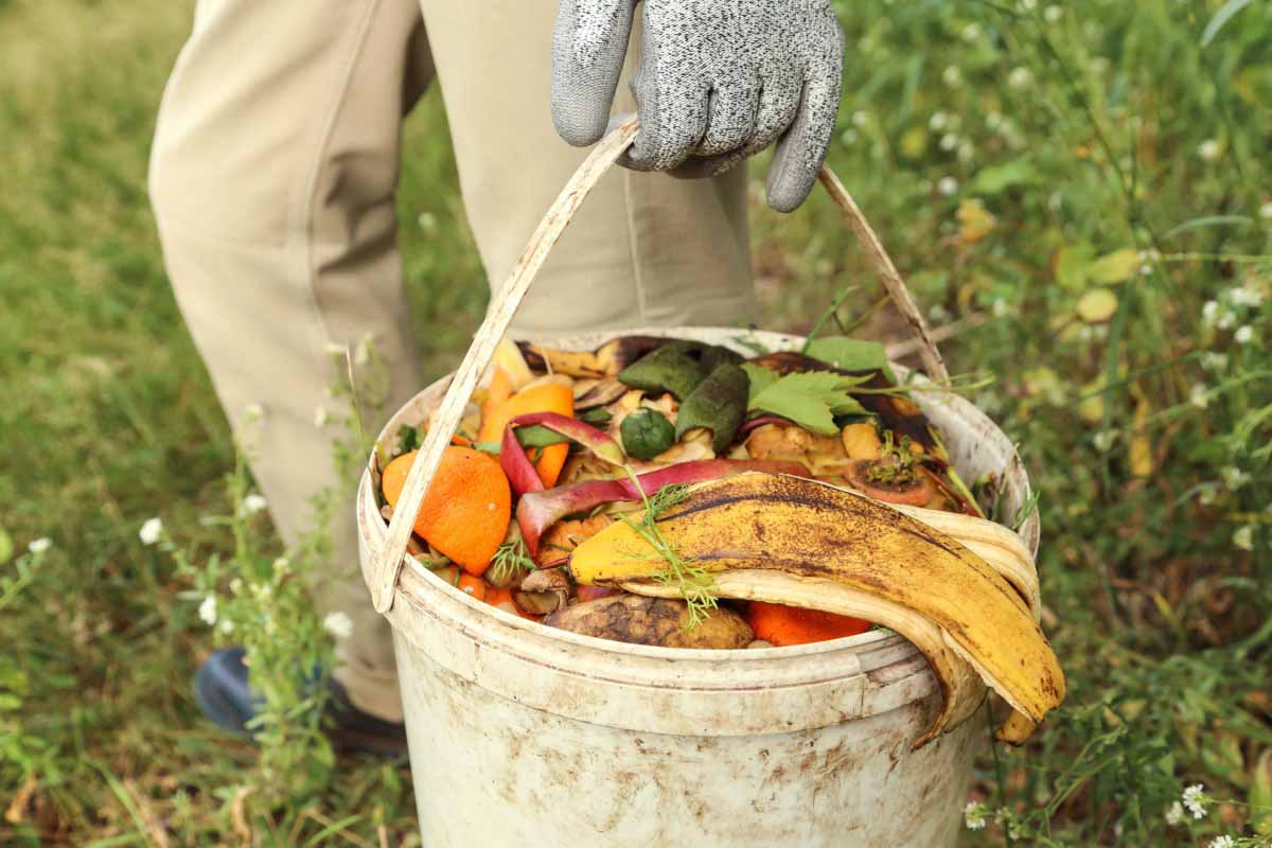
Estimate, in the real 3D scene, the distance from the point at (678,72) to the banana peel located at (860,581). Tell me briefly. 22.4 cm
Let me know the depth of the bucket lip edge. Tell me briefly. 66.7 cm from the camera.
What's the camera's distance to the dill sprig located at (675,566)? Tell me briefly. About 69.2 cm.
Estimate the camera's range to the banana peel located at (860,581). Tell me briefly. Roughly 68.2 cm.
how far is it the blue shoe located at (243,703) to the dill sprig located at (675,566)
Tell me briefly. About 44.8 cm.
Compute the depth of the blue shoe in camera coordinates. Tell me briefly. The camera is 104.6 cm from the blue shoe.
